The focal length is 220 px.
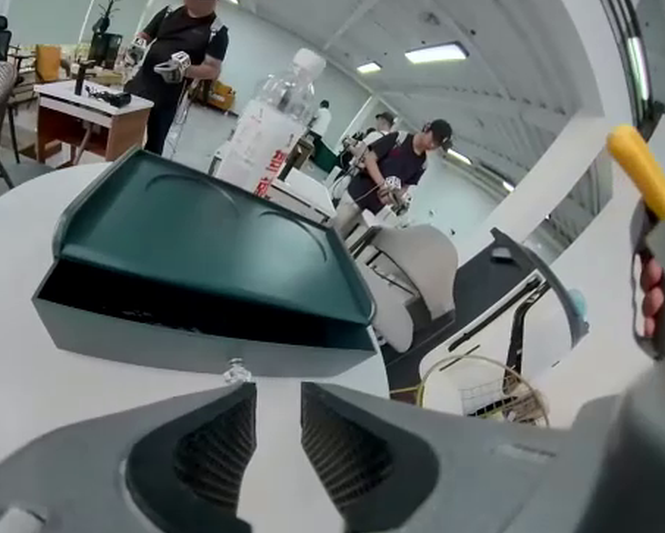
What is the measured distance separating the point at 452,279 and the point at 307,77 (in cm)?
101.8

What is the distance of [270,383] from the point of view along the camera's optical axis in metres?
0.169

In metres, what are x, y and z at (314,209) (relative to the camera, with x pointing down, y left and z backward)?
(-0.317, 0.092, -1.202)

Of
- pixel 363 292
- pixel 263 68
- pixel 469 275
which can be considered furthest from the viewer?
pixel 263 68

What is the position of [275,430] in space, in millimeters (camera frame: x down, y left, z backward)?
(130, 40, -144)

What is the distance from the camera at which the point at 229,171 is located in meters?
0.207

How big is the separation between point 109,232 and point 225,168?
0.147 m

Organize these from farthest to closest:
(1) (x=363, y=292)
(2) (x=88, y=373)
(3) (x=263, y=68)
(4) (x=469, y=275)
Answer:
1. (3) (x=263, y=68)
2. (4) (x=469, y=275)
3. (1) (x=363, y=292)
4. (2) (x=88, y=373)

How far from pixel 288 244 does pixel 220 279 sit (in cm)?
9.1

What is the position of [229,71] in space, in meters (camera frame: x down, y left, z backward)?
(-4.453, 2.053, -3.669)

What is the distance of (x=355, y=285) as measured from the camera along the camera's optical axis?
0.756ft

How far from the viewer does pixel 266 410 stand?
0.151 metres

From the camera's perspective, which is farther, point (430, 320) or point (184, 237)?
point (430, 320)

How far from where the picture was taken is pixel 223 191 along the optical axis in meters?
0.196

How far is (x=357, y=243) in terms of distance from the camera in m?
0.972

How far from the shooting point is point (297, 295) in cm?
16.9

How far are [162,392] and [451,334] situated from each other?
1.192 m

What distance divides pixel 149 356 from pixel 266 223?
15.4 centimetres

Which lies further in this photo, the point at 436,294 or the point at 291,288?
the point at 436,294

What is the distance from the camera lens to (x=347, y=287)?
9.00 inches

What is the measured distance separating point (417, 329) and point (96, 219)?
105.3 cm

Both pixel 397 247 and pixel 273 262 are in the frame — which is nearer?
pixel 273 262

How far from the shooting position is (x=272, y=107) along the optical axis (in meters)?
0.180
